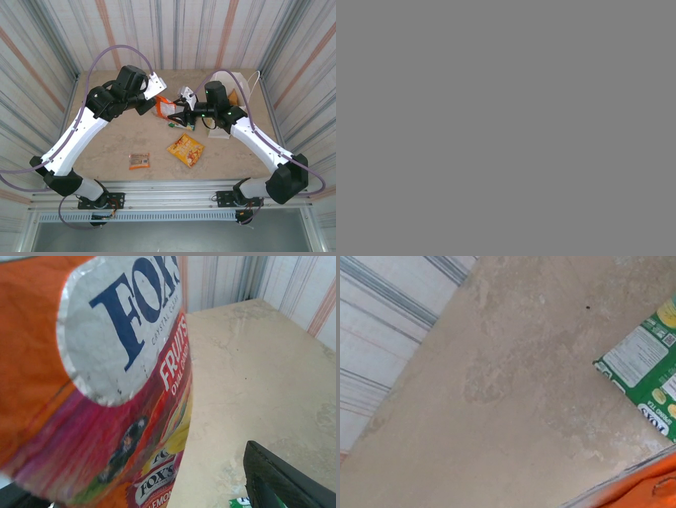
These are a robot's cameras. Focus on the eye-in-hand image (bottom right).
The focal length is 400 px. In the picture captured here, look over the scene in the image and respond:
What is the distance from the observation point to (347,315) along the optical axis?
0.563 metres

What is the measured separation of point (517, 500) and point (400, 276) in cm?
35.1

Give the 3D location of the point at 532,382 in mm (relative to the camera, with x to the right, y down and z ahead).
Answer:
(34, 0, 526)

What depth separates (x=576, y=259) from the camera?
0.553 meters

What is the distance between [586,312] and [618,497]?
0.456 meters

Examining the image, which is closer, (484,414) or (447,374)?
(484,414)

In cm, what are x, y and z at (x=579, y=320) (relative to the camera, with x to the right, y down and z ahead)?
(9.5, -8.1, 51.8)

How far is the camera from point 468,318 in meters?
0.623

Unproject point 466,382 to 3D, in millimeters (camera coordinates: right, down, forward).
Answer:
(-57, 0, 584)

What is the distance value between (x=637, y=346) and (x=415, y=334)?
0.362 m

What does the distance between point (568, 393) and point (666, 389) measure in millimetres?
131

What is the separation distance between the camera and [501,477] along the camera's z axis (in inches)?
19.90

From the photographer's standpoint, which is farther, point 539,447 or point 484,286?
point 484,286

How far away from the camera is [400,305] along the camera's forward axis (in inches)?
23.87

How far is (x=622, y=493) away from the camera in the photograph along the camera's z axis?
3.28 inches

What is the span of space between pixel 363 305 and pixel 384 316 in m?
0.036

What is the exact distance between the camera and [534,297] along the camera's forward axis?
57.0 cm

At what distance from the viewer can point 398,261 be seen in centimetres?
57.2

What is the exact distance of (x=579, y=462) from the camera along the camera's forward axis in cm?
45.7

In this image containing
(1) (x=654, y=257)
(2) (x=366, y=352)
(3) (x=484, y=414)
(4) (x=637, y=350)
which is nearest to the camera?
(4) (x=637, y=350)

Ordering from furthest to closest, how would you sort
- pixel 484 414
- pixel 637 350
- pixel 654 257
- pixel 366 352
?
pixel 366 352 → pixel 484 414 → pixel 654 257 → pixel 637 350

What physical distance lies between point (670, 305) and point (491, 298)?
27.8 cm

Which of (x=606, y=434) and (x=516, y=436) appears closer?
(x=606, y=434)
